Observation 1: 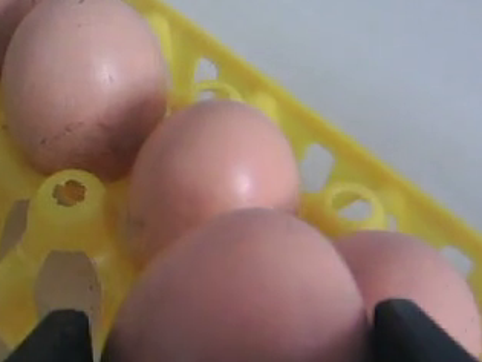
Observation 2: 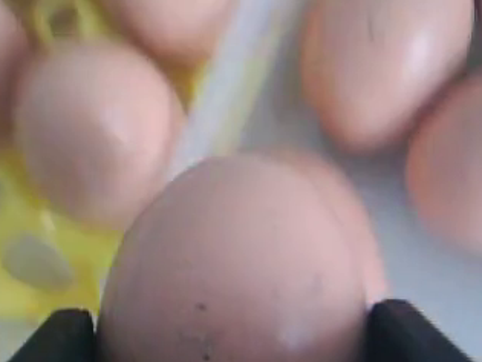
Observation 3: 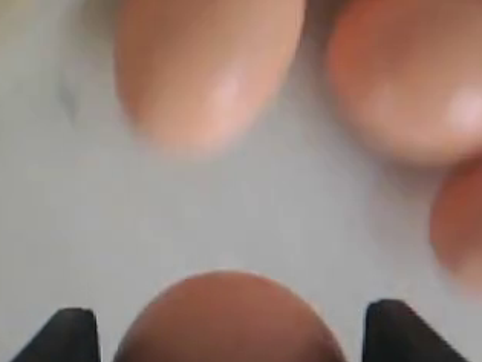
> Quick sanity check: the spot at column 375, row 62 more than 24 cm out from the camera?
No
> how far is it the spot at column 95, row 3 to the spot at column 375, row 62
~7.5 cm
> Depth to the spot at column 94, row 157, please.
~20.8 cm
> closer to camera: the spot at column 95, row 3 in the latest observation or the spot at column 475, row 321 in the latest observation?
The spot at column 95, row 3 in the latest observation
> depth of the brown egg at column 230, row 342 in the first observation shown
~9.9 cm
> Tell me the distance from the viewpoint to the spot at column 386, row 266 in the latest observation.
~23.7 cm
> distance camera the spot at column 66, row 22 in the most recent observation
~19.9 cm
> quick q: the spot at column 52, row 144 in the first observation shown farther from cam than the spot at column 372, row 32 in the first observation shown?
No
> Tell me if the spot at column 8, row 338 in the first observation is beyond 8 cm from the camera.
Yes
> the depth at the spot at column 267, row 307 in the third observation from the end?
~10.1 cm
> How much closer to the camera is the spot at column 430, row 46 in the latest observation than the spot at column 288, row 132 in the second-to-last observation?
4.6 cm
